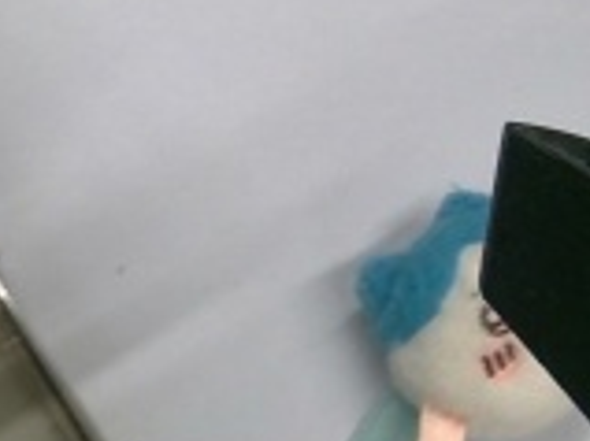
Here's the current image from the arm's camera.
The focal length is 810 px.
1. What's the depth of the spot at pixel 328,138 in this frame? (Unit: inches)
around 10.2 inches
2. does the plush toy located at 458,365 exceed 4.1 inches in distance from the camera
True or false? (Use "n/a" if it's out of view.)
true
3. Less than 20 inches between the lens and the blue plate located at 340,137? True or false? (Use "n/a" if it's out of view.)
n/a
